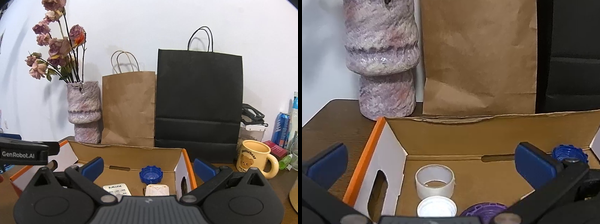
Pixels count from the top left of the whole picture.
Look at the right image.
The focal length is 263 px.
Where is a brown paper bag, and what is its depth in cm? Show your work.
Position in the image: (478, 42)
Edges: (421, 20), (535, 16)
Span in the image = √((535 - 421)² + (20 - 16)²) = 114 px
Physical span ≈ 19.9 cm
Distance = focal length × physical span / span in the image = 263 × 19.9 / 114 = 45.9 cm
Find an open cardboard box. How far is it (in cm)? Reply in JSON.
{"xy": [503, 137], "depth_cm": 33.7}
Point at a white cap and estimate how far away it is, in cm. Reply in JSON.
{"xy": [436, 207], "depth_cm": 24.9}
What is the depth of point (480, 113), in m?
0.447
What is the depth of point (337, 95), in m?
0.586
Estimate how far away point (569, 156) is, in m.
0.296
